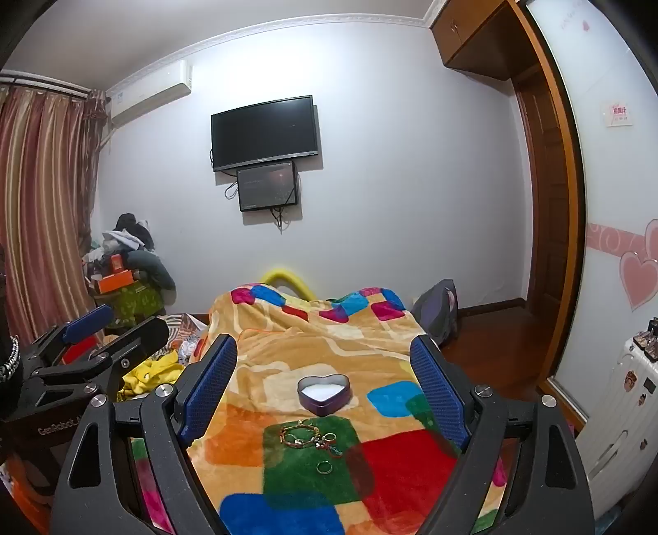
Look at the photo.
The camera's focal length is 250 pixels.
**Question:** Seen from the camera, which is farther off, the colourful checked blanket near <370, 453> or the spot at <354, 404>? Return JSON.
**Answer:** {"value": "spot at <354, 404>"}

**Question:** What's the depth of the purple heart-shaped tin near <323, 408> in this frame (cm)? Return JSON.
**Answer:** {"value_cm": 39.1}

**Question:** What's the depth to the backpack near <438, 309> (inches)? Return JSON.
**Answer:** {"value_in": 58.5}

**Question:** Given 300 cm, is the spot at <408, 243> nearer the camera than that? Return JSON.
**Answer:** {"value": true}

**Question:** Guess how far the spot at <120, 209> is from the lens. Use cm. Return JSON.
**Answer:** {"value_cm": 167.7}

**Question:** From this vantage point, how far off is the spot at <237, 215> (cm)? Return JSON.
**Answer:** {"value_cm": 168.2}

